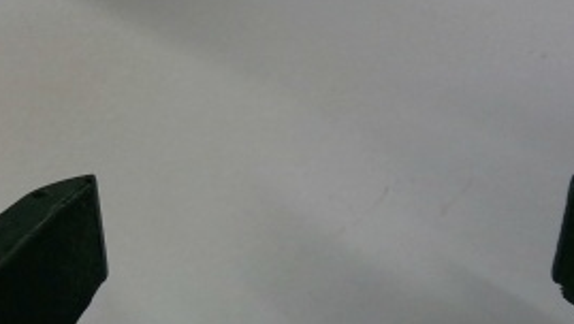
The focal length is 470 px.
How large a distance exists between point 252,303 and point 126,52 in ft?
0.482

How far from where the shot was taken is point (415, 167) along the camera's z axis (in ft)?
0.493

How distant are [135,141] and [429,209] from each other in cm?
11.5

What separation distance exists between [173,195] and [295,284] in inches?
2.25

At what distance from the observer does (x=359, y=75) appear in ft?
0.594

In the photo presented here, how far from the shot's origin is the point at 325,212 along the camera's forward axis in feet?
0.484

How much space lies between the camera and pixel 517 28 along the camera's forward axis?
17.8 cm

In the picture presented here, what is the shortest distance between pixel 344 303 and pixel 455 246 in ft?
0.116

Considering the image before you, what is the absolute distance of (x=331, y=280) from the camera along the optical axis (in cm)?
13.4

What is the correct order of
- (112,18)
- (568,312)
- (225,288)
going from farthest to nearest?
(112,18)
(225,288)
(568,312)

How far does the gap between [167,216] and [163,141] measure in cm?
3.5

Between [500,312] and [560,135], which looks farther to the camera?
[560,135]

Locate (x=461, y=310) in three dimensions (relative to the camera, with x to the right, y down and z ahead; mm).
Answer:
(46, 39, 121)

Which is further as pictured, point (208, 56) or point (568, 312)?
point (208, 56)

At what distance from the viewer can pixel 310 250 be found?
0.141 meters

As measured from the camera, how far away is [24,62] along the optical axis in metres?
0.239

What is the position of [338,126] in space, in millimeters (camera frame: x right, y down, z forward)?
(18, -13, 167)

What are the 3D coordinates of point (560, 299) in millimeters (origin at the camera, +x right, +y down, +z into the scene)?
(69, 35, 118)

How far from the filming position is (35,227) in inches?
2.83

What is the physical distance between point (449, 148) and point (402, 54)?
0.050 metres

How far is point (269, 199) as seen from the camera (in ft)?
0.509

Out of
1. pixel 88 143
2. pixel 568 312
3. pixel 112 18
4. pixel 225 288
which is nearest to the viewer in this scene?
pixel 568 312

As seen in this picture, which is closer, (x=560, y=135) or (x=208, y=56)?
(x=560, y=135)
